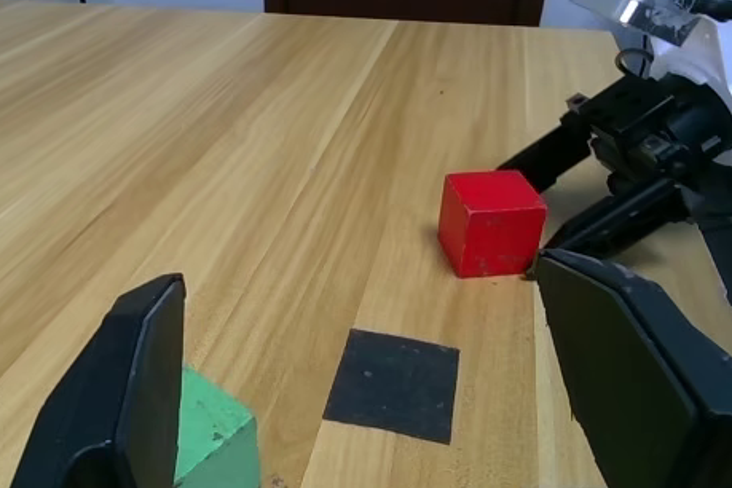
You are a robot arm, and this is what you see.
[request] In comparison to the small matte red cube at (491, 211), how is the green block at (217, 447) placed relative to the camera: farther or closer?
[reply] closer
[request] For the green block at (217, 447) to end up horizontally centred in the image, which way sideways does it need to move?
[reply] right
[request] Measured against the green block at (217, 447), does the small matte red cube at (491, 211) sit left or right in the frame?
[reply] right
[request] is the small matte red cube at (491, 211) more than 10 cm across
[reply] no
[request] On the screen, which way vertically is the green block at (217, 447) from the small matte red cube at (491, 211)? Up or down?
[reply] down
